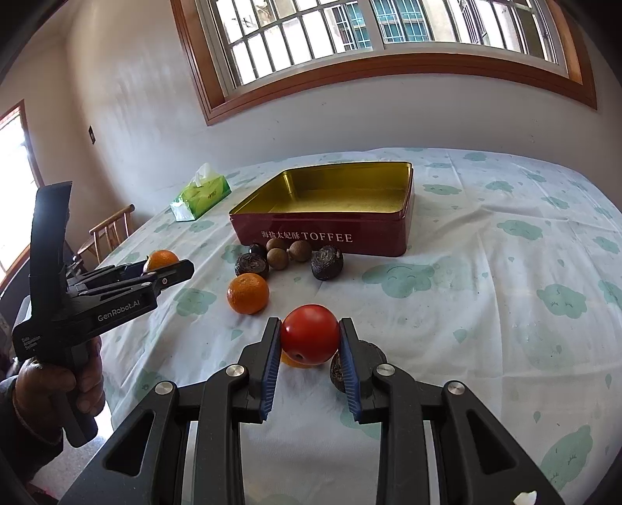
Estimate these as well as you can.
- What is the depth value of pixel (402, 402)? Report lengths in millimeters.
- 60 mm.
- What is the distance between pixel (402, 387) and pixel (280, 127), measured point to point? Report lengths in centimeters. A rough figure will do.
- 91 cm.
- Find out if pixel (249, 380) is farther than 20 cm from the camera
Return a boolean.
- False
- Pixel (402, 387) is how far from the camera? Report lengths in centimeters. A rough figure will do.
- 7 cm.
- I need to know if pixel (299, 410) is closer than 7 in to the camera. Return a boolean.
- True
